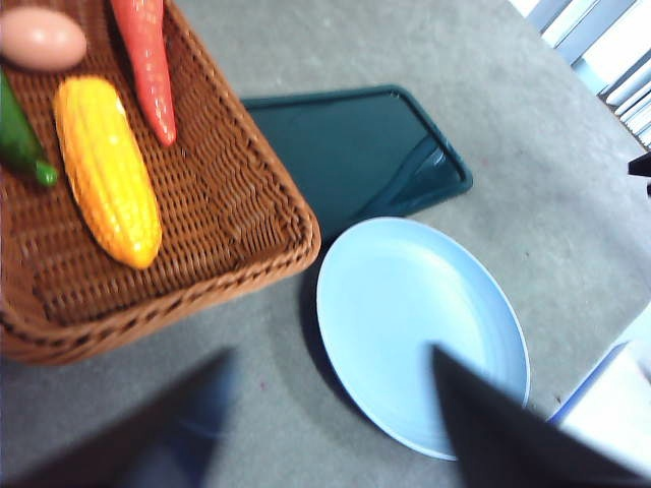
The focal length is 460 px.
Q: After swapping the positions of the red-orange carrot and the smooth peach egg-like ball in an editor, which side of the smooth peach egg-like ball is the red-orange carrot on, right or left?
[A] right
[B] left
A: B
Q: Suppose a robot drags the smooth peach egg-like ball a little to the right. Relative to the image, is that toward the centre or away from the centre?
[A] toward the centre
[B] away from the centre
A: A
